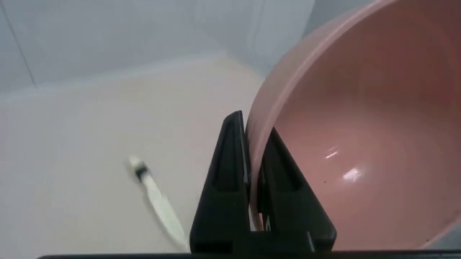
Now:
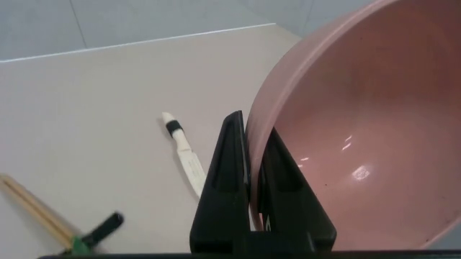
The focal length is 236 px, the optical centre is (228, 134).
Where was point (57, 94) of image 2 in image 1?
[11, 146]
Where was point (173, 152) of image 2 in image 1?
[143, 195]
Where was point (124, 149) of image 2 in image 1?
[96, 200]
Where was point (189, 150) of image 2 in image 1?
[159, 194]
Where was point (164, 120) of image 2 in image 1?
[132, 164]
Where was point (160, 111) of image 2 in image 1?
[125, 155]
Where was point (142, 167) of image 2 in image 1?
[117, 217]
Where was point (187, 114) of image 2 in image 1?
[152, 155]
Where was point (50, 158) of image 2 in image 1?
[18, 222]
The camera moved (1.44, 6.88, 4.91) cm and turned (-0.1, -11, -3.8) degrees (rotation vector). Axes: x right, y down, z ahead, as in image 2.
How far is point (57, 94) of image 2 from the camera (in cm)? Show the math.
Match in image 1: (11, 146)
Lens distortion: small
With the camera's turn undone = (11, 146) rotated by (0.1, 11, 3.8) degrees = (83, 133)
Shift in y = 133 − 94 = 39 px
Pixels from centre = 133 − 134 = -1 px
Depth = (focal length × move down − pixels from centre × move ahead) ÷ shift = (236 × 6.88 − (-1) × 4.91) ÷ 39 = (1623.68 − (-4.91)) ÷ 39 = 1628.59 ÷ 39 = 41.8 cm
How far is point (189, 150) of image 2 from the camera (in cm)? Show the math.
Match in image 1: (159, 194)
Lens distortion: small
With the camera's turn undone = (159, 194) rotated by (0.1, 11, 3.8) degrees = (202, 188)
Shift in y = 188 − 150 = 38 px
Pixels from centre = 188 − 134 = 54 px
Depth = (focal length × move down − pixels from centre × move ahead) ÷ shift = (236 × 6.88 − 54 × 4.91) ÷ 38 = (1623.68 − 265.14) ÷ 38 = 1358.54 ÷ 38 = 35.8 cm
